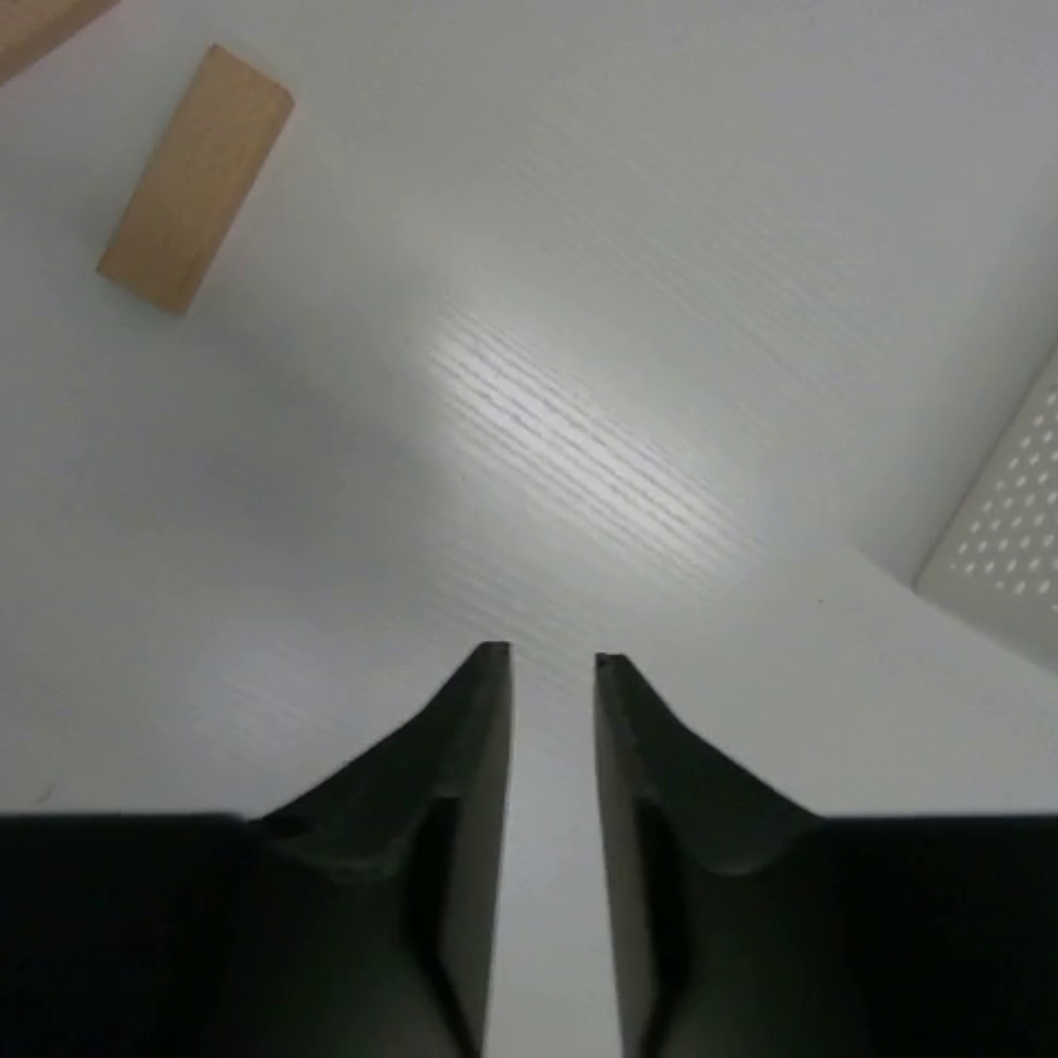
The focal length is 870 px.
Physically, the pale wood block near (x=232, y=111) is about 7 centimetres in length.
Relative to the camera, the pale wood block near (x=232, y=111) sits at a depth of 25 centimetres.
